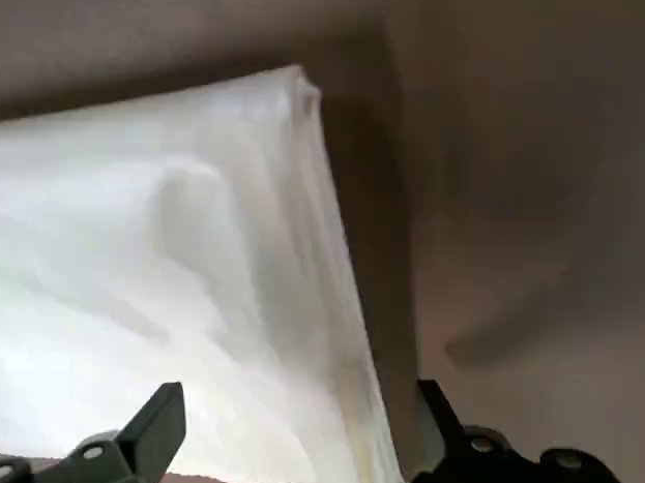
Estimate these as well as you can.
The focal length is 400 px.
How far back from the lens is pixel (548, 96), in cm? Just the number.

8.6

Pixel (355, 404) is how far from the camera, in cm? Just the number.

15.1

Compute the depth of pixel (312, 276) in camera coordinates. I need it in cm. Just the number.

12.0

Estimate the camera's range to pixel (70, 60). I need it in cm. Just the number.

10.4

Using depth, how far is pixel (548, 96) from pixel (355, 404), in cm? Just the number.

11.9

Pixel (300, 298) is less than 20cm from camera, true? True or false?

True.

